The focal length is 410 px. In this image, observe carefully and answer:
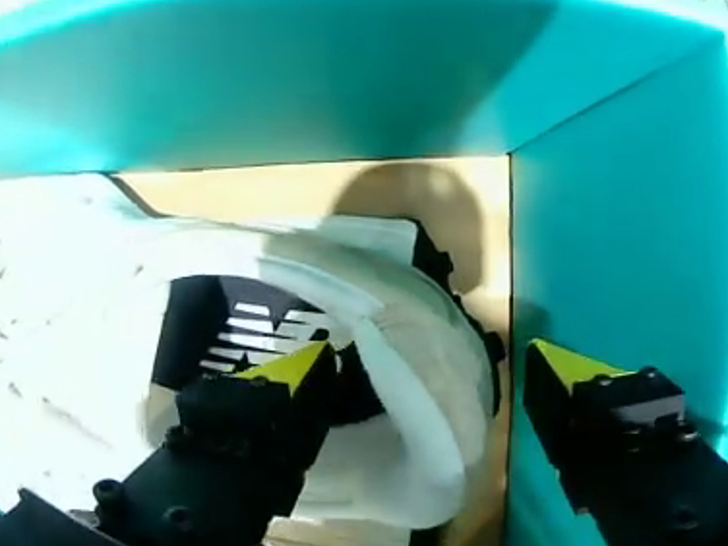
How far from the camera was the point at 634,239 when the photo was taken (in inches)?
3.48

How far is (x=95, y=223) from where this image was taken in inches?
6.72

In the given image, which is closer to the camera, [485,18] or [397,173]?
[485,18]

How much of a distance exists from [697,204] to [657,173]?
16 millimetres

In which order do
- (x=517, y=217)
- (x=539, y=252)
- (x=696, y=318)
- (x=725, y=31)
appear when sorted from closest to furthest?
(x=725, y=31)
(x=696, y=318)
(x=539, y=252)
(x=517, y=217)

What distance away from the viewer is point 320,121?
11.1cm

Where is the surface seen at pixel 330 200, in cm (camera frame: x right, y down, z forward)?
(-1.5, -3.2, 17.9)

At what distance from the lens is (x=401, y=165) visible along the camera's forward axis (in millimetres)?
176

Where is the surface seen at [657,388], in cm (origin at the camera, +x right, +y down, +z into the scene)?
(5.8, 2.7, 6.6)

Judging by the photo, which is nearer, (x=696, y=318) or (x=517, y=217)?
(x=696, y=318)

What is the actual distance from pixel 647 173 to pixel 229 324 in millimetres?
165

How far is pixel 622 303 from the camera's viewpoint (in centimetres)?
9.6

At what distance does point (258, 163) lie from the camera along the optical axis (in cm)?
17.1

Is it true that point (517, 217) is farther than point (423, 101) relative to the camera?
Yes

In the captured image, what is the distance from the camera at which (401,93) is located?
9.1cm

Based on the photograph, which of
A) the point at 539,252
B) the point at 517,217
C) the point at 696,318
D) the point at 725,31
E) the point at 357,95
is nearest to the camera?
the point at 725,31

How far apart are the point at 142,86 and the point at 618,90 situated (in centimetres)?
11.7

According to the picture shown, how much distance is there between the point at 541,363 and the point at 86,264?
0.202 metres

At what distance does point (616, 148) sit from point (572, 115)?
0.025 metres

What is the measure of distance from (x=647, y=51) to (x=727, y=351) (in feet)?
0.209

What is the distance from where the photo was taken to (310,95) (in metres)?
0.091

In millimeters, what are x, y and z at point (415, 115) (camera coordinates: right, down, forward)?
(14, -44, 109)

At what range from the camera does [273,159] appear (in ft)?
0.537
